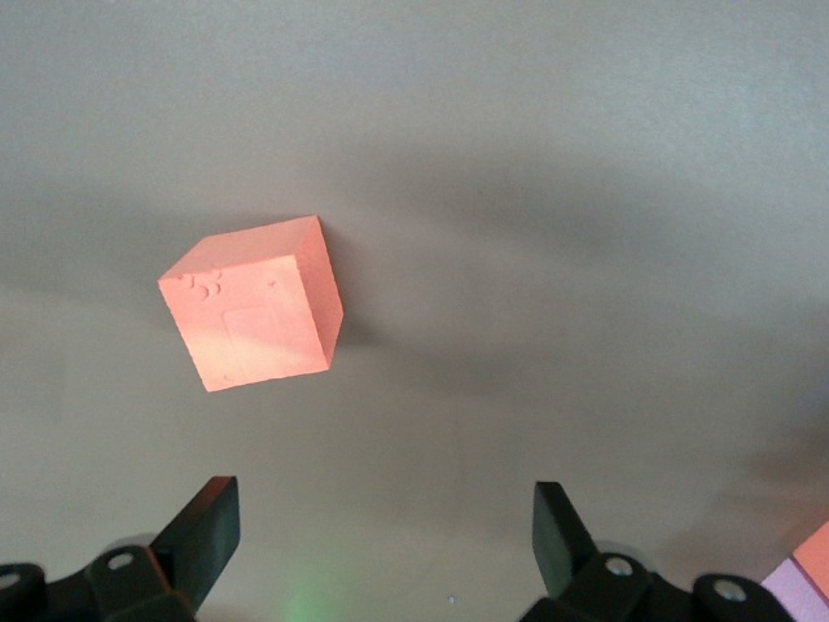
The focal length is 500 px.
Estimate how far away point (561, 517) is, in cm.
12.6
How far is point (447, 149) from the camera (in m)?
0.248
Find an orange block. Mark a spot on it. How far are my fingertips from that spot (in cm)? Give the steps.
Where the fingertips would meet: at (387, 506), depth: about 16.4 cm
Orange block: at (251, 297), depth: about 22.0 cm
Forward = object depth - fingertip depth = 22.0 - 16.4 = 5.6 cm
Right of the fingertips: about -6.3 cm
Down from the fingertips: about -7.1 cm
Straight-line distance = sqrt(forward^2 + right^2 + down^2) = sqrt(5.6^2 + (-6.3)^2 + (-7.1)^2) = 11.0 cm
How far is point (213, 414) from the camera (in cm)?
32.0
